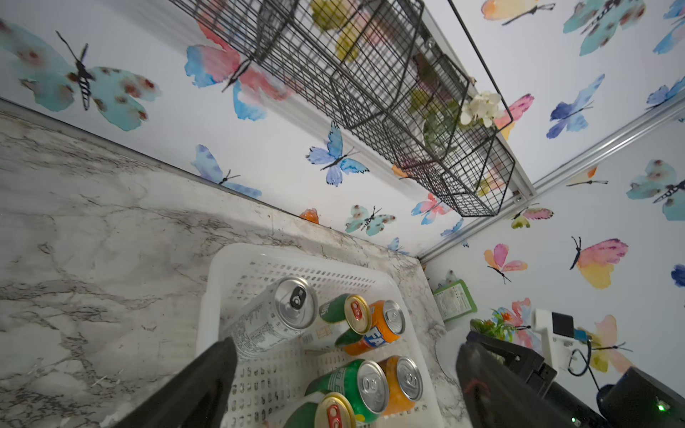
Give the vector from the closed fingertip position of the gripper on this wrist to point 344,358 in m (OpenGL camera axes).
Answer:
(-0.003, -0.185, -0.334)

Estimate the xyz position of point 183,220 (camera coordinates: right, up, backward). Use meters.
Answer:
(-0.243, -0.003, -0.361)

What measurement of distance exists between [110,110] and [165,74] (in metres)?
0.096

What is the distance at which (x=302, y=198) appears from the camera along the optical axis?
0.527 meters

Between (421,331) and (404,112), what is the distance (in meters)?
0.527

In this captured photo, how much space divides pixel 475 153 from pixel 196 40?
51.4 centimetres

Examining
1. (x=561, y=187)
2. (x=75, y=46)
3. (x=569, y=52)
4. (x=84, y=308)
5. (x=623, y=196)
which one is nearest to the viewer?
(x=84, y=308)

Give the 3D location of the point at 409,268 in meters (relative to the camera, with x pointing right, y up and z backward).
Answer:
(0.209, -0.154, -0.785)

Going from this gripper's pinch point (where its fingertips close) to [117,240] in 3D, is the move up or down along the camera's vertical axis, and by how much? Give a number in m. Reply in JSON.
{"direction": "up", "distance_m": 0.025}

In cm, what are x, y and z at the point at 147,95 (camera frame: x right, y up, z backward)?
(-27.3, 15.8, -32.9)

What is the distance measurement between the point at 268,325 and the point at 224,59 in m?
0.320

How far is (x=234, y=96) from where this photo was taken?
0.355 meters

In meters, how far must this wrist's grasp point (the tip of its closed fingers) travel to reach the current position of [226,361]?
0.046

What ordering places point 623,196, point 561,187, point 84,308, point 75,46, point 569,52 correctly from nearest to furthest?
point 84,308 < point 75,46 < point 569,52 < point 623,196 < point 561,187

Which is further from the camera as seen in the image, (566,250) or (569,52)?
(566,250)

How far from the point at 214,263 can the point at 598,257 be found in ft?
2.818

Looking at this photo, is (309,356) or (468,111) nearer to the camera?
(468,111)

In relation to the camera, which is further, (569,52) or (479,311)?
(479,311)

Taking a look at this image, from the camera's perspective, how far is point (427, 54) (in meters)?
0.348

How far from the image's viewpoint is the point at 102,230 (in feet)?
0.942

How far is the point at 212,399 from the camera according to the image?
0.084m

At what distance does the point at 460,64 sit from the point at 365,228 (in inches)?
15.87

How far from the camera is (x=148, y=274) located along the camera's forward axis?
29.6cm

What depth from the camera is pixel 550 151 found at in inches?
23.62

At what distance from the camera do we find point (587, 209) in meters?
0.642

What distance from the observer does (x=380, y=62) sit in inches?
13.58

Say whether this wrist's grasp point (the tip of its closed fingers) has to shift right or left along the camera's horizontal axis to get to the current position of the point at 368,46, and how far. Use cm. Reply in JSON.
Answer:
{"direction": "right", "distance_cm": 3.0}
